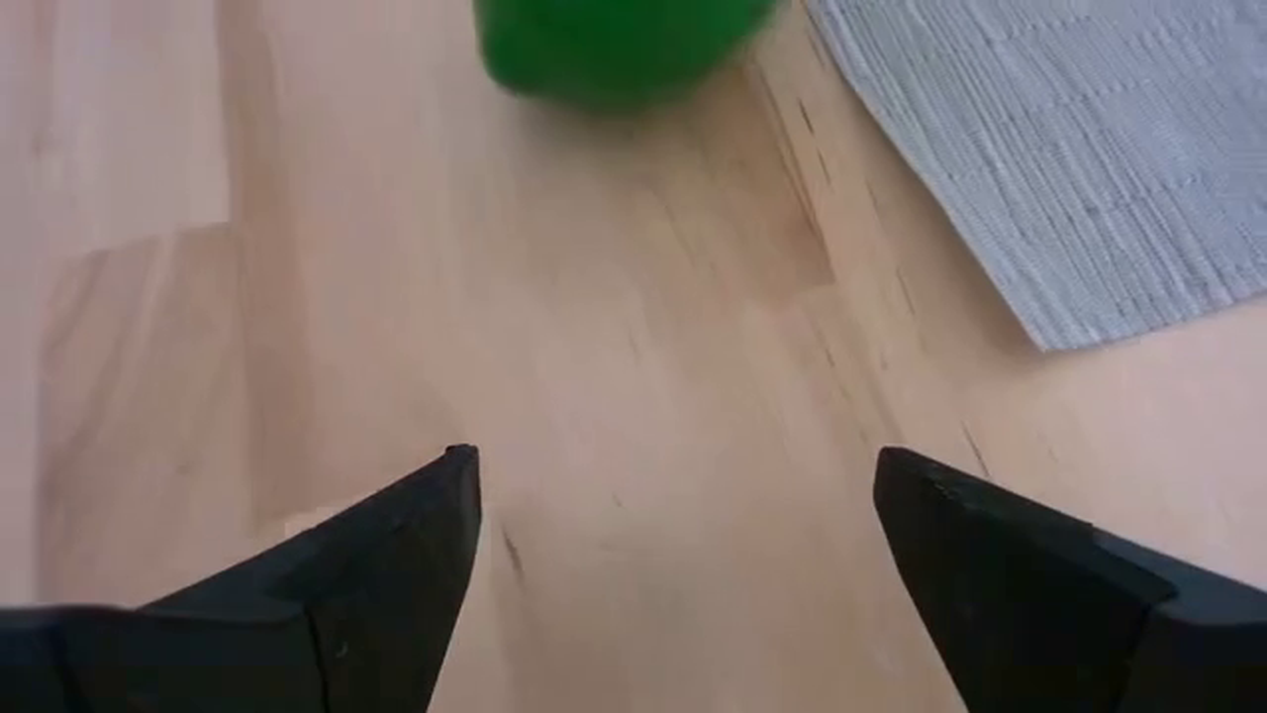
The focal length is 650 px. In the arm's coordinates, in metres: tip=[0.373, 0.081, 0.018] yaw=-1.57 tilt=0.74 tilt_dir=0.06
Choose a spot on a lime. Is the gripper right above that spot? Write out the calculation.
Lime: pixel (614, 52)
Spot straight below the gripper: (686, 496)
Offset right in the picture ≈ -0.014 m
Offset up in the picture ≈ 0.090 m
Picture right, in the arm's axes = (cos(yaw), sin(yaw)) = (cos(-1.57), sin(-1.57)) = (0.001, -1.000)
Picture up, in the arm's axes = (-sin(yaw), cos(yaw)) = (1.000, 0.001)
Move = offset right × picture right + offset up × picture up = -0.014 × (0.001, -1.000) + 0.090 × (1.000, 0.001) = (0.090, 0.014) m
Goal = tip + move = (0.373, 0.081) + (0.090, 0.014) = (0.463, 0.095) m
Distance to move = √(0.090² + 0.014²) = 0.091 m
Lined up (within 0.02 m)? 0.091 ≥ 0.02, so no
